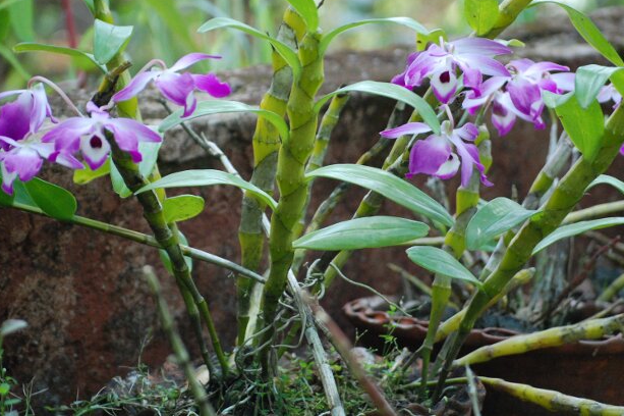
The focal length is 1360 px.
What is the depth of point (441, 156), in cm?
82.6
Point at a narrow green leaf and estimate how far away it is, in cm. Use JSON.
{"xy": [387, 189], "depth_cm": 79.9}
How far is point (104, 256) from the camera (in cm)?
104.0
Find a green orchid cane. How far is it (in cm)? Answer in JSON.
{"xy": [268, 147], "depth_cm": 88.9}
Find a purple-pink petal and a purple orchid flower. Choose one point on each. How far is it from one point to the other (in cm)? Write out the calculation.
Purple-pink petal: at (191, 60), depth ≈ 80.5 cm
Purple orchid flower: at (177, 83), depth ≈ 78.6 cm
Gap in the image plane ≈ 1.5 cm
Depth gap = 80.5 - 78.6 = 1.9 cm
Straight-line distance = √(gap in the image plane² + depth gap²) = √(1.5² + 1.9²) = 2.4 cm
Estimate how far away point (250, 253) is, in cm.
91.9
